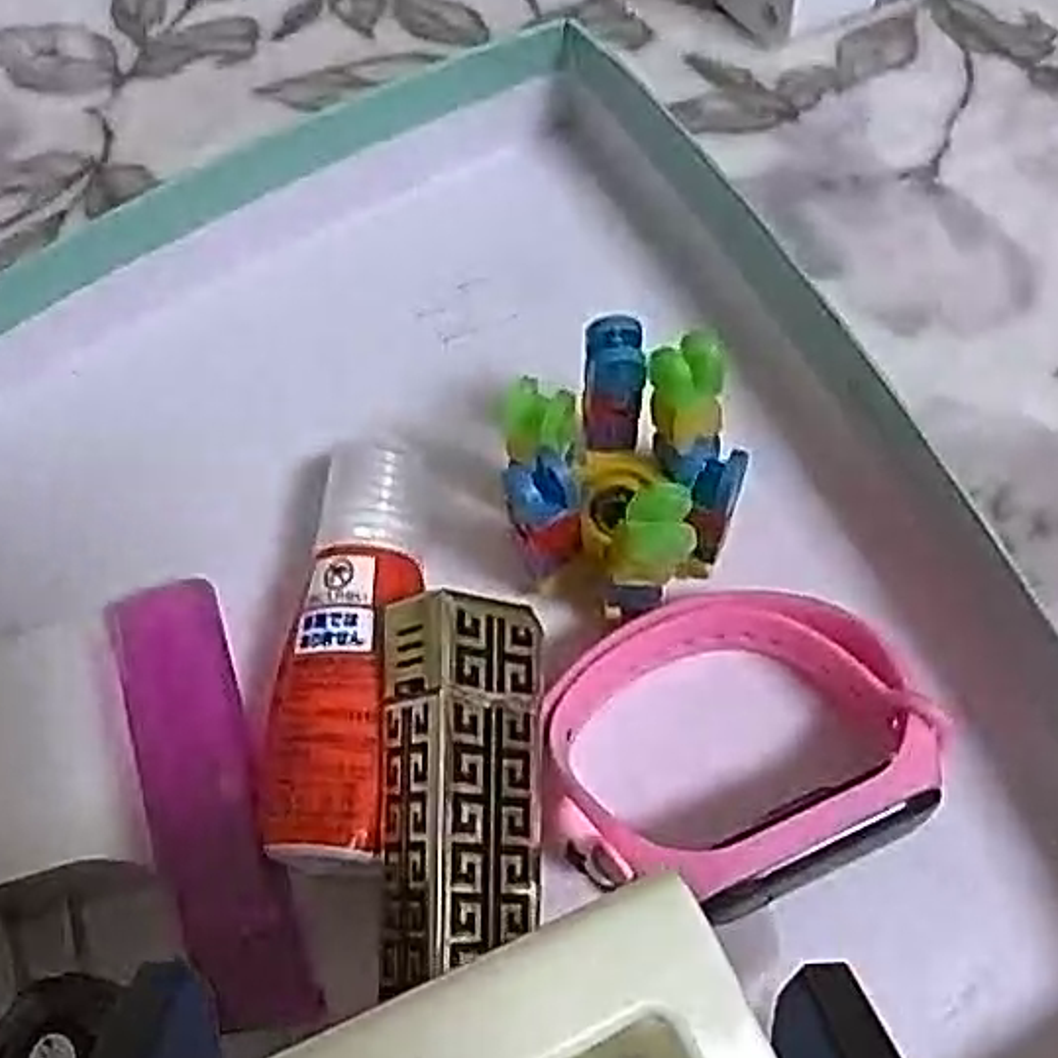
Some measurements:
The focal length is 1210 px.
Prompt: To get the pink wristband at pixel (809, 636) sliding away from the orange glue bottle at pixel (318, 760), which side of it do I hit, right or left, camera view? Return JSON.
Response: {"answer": "left"}

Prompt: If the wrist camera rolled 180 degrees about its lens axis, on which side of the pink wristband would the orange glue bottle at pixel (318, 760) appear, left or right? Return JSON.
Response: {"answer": "right"}

